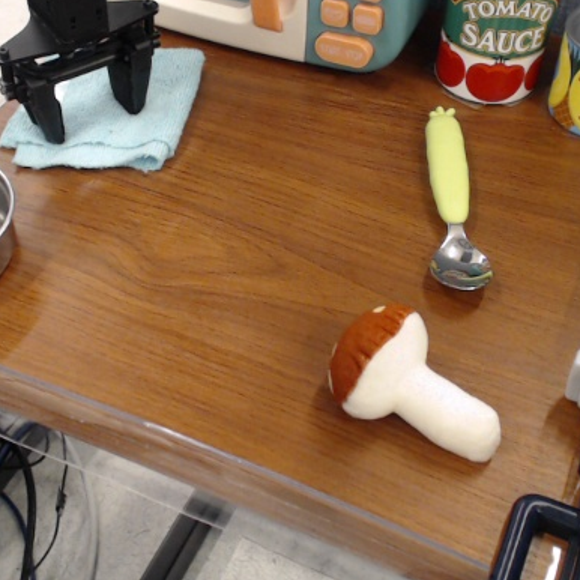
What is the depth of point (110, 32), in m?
0.523
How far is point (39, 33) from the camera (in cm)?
51.4
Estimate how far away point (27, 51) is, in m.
0.502
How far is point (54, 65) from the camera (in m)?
0.525
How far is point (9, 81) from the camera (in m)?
0.511
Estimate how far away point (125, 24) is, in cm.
52.9
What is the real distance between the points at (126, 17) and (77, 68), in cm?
4.1
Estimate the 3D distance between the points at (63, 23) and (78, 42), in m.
0.016
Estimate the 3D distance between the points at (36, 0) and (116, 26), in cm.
4.6
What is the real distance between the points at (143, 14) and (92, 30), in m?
0.037
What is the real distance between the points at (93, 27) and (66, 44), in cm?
1.8
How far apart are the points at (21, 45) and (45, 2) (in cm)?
2.7
